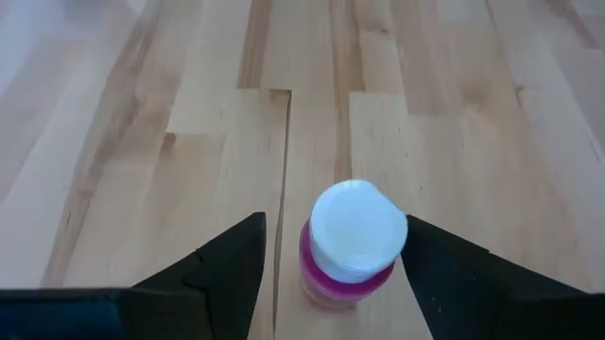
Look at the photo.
**The gripper tips — how far from the pink paint bottle at pixel (347,247)?
Options: 6 centimetres | 3 centimetres**
3 centimetres

